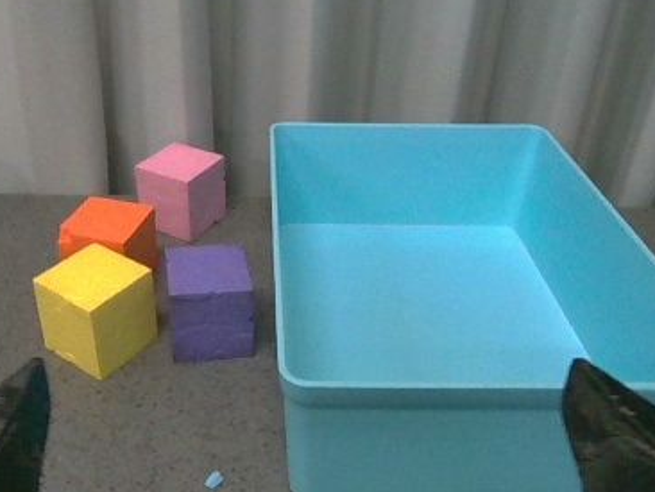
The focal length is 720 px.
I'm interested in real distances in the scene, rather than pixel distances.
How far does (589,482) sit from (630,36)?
2.324 ft

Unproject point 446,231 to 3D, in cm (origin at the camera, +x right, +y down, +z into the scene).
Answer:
(10.8, -1.4, 67.9)

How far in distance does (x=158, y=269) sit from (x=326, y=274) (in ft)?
0.469

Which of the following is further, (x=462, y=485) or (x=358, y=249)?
(x=358, y=249)

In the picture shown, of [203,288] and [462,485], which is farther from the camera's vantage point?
[203,288]

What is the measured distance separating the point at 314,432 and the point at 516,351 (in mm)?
219

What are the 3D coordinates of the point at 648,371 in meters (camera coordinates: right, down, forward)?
(0.194, 0.076, 0.466)

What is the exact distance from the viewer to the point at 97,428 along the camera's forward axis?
17.52 inches

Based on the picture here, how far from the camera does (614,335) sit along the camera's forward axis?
50.7cm

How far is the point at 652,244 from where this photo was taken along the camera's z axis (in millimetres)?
699

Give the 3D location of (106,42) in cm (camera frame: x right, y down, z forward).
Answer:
(-21.4, -19.8, 66.3)

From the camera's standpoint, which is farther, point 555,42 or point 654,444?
point 555,42

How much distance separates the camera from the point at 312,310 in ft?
1.851

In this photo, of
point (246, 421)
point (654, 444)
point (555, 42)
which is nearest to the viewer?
point (654, 444)

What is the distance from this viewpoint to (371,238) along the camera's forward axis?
2.175 feet

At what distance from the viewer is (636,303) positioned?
482mm

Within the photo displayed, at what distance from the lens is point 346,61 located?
704 millimetres

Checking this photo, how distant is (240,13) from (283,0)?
0.154 ft

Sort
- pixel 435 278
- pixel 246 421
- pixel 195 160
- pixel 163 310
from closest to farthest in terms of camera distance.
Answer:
1. pixel 246 421
2. pixel 163 310
3. pixel 435 278
4. pixel 195 160

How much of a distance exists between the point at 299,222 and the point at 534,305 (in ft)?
0.719

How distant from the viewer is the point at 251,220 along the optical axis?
0.685 meters

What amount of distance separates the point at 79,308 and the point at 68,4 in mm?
316

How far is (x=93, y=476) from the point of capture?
0.414 m
